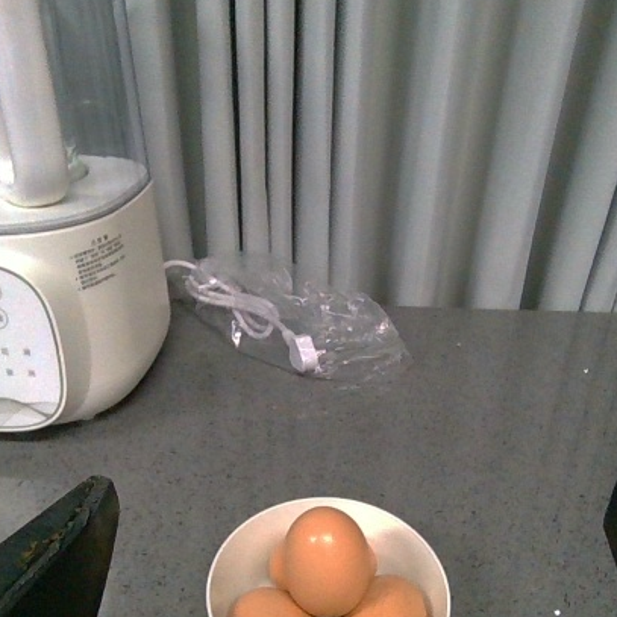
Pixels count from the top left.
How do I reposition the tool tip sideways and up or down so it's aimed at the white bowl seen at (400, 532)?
4.5 centimetres to the right, 17.4 centimetres down

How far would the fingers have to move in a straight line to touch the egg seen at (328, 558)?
18.7 centimetres

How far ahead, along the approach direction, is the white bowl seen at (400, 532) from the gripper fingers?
16.1 centimetres

